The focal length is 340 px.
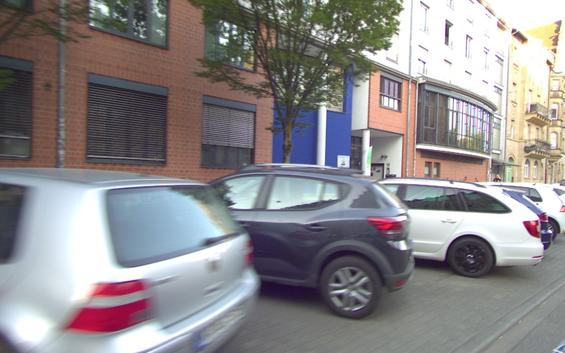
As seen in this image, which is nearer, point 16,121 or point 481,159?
point 16,121

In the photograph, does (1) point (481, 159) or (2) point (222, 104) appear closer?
(2) point (222, 104)

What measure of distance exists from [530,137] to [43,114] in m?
42.0

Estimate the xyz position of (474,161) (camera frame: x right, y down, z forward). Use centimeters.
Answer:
(1572, -117, 2792)

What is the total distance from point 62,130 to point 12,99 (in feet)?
4.29

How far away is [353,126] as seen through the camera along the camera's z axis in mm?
19647

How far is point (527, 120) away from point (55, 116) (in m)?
40.9

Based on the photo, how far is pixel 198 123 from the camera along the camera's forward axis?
40.5ft

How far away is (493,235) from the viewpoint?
5.23m

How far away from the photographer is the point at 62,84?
31.5 ft

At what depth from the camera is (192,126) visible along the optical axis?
12.2 meters

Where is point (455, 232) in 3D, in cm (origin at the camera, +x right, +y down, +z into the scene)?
(275, 85, 540)

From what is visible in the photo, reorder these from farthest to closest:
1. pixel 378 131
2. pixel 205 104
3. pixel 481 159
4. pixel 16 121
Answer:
1. pixel 481 159
2. pixel 378 131
3. pixel 205 104
4. pixel 16 121

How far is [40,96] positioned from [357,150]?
18.9 metres

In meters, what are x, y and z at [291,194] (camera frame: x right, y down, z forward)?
(0.11, 0.21, 4.15)

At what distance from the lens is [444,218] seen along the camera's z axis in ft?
17.9

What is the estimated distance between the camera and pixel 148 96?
11542 millimetres

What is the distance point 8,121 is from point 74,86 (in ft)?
5.95

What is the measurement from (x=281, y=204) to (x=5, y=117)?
888 centimetres

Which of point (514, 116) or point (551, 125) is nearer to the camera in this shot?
point (514, 116)

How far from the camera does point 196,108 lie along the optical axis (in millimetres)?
12306

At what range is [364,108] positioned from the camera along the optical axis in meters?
19.1

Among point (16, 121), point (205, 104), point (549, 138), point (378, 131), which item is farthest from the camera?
point (549, 138)
